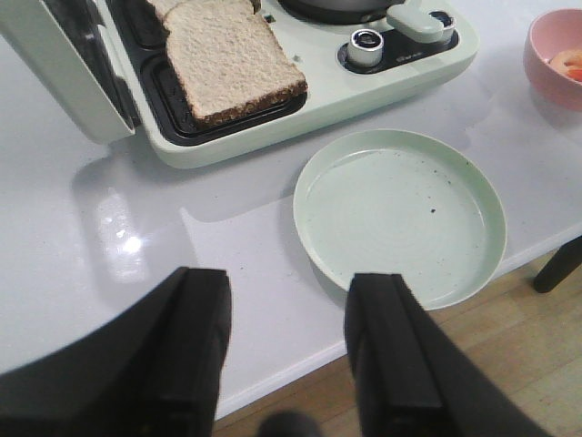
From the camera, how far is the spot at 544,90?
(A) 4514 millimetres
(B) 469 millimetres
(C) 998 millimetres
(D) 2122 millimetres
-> (B)
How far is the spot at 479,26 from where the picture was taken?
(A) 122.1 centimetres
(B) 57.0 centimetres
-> (B)
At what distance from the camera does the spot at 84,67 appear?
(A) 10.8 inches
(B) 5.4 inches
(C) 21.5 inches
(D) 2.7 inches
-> (A)
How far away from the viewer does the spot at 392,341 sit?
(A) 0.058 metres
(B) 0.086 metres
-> (B)
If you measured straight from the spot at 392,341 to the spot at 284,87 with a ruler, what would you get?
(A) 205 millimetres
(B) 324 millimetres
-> (B)
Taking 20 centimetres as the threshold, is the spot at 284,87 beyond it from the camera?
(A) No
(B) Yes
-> (B)
